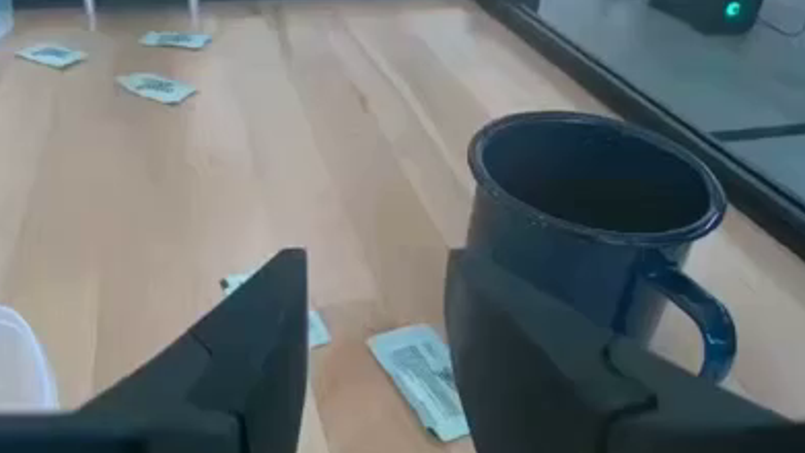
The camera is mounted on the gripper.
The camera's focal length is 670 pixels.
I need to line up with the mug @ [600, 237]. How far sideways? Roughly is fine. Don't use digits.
Ten centimetres to the right.

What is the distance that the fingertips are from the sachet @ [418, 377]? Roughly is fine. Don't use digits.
Twenty-one centimetres.

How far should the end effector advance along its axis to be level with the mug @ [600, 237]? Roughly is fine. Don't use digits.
Fourteen centimetres.

